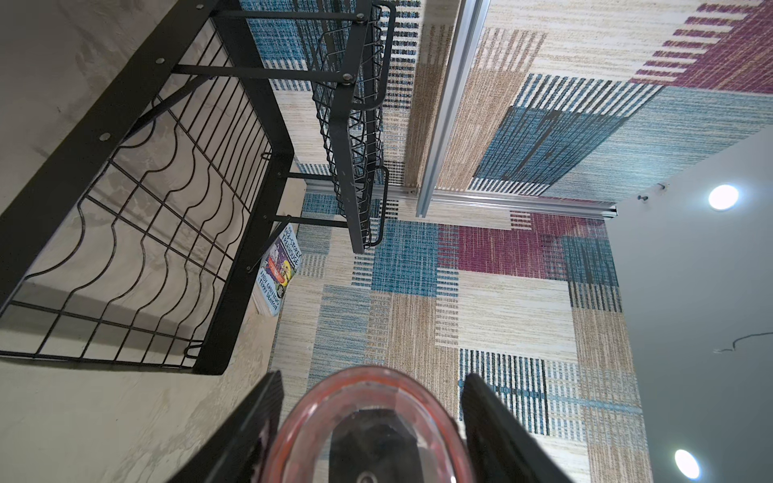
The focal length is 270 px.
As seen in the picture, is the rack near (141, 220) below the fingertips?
no
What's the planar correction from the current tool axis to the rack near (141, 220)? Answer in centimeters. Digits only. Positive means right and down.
[-26.7, 3.8]
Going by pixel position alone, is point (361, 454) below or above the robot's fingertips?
below
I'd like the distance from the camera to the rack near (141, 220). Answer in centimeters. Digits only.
31.0
